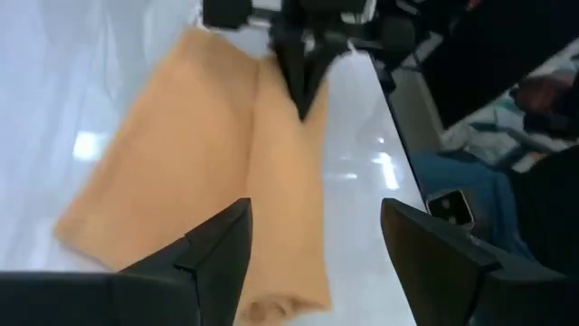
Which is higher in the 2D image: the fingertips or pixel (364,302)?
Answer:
the fingertips
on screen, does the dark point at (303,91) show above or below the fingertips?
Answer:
above
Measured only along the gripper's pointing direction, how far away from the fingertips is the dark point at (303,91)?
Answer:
around 19.5 centimeters
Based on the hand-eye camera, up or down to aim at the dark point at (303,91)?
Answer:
up
